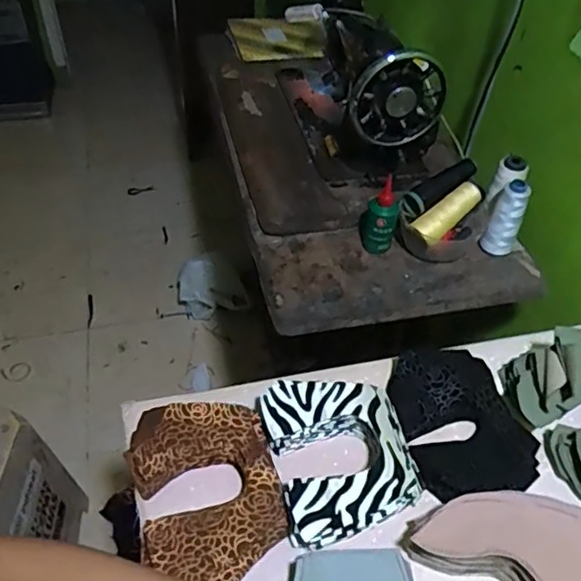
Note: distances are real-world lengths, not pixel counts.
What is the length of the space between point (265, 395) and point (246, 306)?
983mm

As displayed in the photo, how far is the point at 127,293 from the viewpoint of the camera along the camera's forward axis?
66.80 inches

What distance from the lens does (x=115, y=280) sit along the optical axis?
5.581 feet

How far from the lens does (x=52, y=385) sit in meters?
1.489

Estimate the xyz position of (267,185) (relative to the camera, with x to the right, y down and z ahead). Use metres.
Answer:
(-0.035, -0.160, 0.906)

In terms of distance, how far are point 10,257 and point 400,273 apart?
1.356 meters

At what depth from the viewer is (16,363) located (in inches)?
60.10

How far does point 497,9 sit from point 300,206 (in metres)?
0.448

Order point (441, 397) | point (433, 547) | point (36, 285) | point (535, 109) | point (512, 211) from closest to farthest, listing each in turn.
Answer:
point (433, 547) → point (441, 397) → point (512, 211) → point (535, 109) → point (36, 285)

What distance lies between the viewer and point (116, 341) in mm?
1592

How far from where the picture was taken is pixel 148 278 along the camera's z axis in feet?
5.652

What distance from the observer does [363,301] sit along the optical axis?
2.550ft

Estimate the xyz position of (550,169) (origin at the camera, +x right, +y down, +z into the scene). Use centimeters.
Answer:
(38.3, -17.8, 87.1)

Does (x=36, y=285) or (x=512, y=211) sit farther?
(x=36, y=285)

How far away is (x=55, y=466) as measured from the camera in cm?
114.2

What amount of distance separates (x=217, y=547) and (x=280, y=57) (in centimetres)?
95.9

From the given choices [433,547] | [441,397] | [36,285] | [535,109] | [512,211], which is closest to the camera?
[433,547]

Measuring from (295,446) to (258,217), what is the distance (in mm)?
368

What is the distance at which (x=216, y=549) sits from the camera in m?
0.529

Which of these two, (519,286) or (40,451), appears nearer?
(519,286)

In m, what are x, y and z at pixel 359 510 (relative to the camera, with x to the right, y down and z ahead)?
(0.063, 0.200, 0.539)

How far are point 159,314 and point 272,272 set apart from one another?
934 mm
